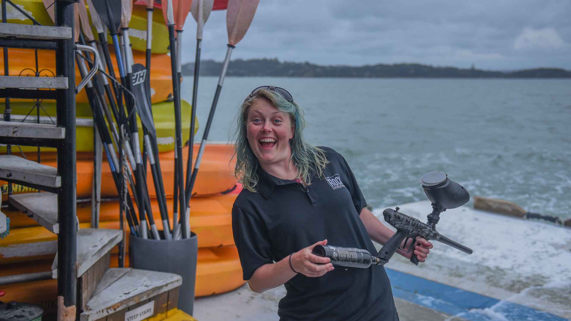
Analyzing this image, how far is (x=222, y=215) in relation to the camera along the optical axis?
3311mm

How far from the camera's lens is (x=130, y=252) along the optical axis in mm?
2785

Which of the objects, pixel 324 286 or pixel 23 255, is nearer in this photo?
pixel 324 286

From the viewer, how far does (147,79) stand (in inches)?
113

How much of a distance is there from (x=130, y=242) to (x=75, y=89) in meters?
1.08

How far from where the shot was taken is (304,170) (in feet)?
4.99

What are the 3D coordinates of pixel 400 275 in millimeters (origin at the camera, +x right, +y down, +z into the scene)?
(879, 874, 3941)

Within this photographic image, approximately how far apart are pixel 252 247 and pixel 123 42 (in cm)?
169

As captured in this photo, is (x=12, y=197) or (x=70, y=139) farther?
(x=12, y=197)

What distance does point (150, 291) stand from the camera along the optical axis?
2477 mm

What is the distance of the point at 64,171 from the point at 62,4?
24.3 inches

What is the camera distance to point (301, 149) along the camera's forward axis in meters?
1.59

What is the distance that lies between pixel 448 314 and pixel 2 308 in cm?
248

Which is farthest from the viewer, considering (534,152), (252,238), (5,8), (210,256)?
(534,152)

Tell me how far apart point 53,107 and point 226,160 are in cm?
119

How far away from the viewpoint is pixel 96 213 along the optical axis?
292cm

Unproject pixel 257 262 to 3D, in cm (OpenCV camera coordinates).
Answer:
(-8, 28, 142)

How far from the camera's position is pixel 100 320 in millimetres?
2303

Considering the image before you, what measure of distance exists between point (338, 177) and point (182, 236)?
1.52 m

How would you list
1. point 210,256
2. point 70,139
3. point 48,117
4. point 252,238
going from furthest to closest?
point 210,256 → point 48,117 → point 70,139 → point 252,238

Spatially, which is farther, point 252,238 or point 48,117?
point 48,117

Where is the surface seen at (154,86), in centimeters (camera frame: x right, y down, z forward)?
(-81, -46, 319)

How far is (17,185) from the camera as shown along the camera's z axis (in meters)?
2.78
